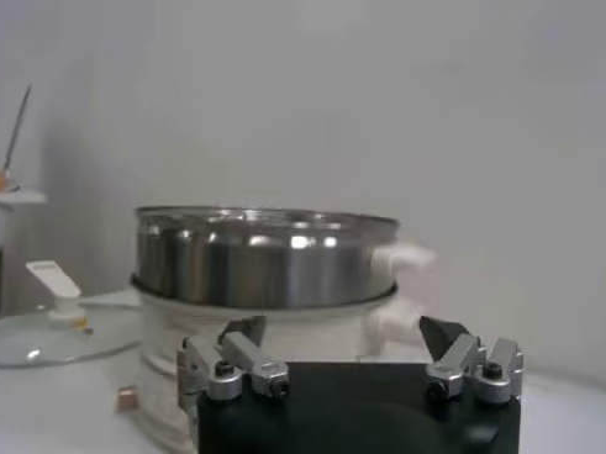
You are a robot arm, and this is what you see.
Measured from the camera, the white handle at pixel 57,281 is 698 millimetres away.
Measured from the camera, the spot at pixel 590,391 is 548 millimetres away.
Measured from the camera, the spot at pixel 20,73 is 1345 millimetres away.
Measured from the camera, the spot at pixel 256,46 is 851 millimetres away.
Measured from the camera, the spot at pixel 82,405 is 463 millimetres away.
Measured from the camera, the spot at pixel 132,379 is 532 millimetres away.
